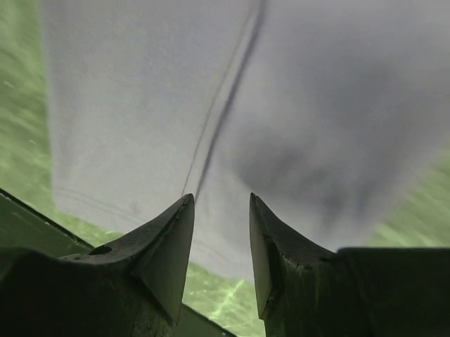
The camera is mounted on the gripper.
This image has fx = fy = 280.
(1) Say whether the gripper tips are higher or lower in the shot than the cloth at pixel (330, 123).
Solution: lower
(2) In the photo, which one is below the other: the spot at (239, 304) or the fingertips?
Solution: the spot at (239, 304)
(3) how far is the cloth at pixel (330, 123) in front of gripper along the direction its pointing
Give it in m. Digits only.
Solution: 0.033
